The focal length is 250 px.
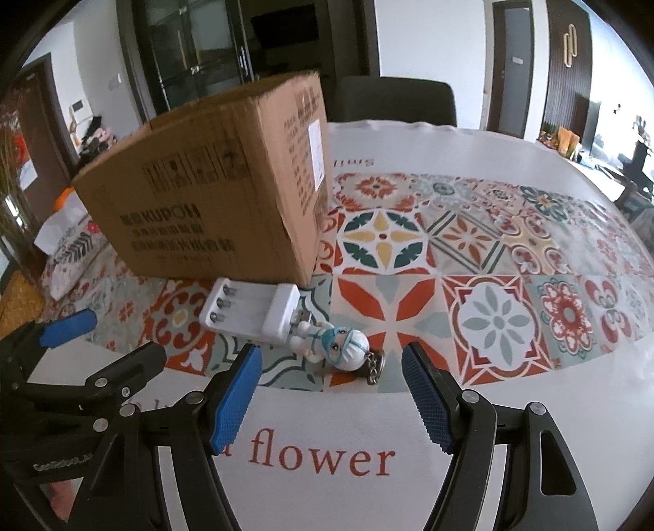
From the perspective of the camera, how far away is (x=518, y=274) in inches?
7.62

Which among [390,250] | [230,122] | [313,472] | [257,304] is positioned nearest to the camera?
[230,122]

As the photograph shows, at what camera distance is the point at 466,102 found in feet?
3.315

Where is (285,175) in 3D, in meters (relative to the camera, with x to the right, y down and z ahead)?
(-0.026, -0.062, 0.136)

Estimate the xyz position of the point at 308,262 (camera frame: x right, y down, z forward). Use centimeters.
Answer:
(-1.8, -1.5, 20.1)

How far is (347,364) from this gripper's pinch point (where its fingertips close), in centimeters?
1.9

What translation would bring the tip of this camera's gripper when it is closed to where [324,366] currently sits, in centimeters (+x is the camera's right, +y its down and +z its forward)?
(-0.5, 2.1, 3.6)

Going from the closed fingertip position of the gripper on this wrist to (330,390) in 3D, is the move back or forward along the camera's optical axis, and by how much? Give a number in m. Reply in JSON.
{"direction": "forward", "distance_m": 0.025}

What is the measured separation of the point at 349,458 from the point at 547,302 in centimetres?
21.4

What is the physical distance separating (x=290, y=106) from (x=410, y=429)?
210mm

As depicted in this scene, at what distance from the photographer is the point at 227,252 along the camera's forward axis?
182 millimetres

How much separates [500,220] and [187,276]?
35.5cm

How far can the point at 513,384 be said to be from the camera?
0.442ft

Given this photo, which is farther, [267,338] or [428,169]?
[428,169]

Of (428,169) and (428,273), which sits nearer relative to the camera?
(428,273)

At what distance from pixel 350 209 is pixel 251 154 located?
0.576ft

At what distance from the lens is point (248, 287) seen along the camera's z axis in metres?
0.204

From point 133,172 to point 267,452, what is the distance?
0.695 ft

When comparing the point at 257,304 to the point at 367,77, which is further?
the point at 367,77

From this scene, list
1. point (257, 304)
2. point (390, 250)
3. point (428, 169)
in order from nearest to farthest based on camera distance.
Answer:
point (257, 304) → point (390, 250) → point (428, 169)

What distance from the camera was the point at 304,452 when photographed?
12.8 centimetres

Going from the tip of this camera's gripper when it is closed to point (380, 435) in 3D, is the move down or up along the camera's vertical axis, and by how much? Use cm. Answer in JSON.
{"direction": "down", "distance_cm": 5.7}

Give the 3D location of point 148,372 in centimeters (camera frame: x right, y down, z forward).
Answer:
(-9.3, 4.7, 9.9)

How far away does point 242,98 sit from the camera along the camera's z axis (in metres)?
0.202

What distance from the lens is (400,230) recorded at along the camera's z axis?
0.803ft

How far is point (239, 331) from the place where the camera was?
18.1cm

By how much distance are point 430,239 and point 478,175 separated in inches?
7.92
